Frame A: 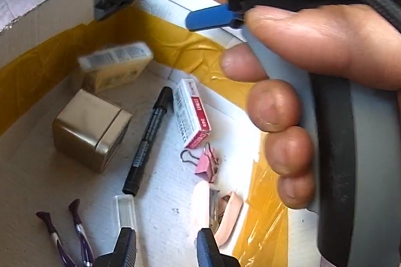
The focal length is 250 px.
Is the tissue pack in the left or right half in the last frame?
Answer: left
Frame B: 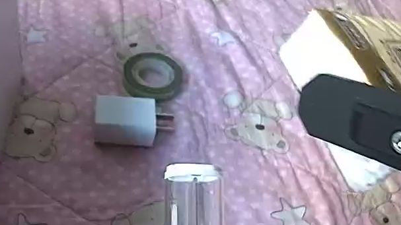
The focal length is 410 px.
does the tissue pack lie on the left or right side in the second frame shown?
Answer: right
